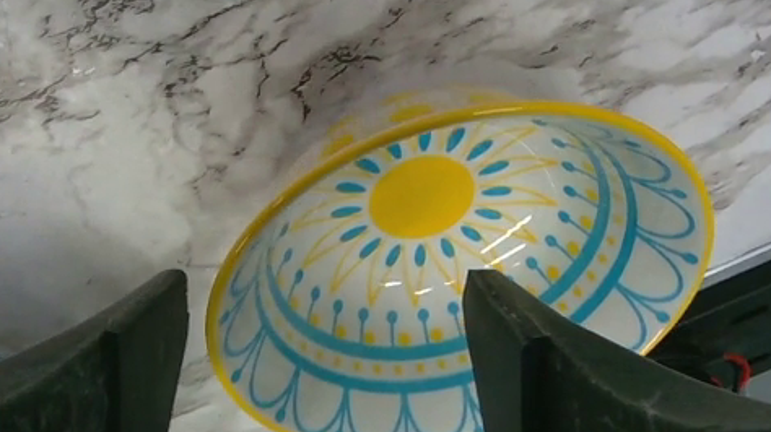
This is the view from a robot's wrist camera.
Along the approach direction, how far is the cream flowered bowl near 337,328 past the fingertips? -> 0.5 inches
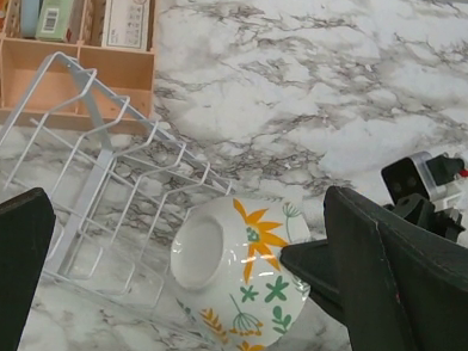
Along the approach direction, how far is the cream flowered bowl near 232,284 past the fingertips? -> 1.5 inches
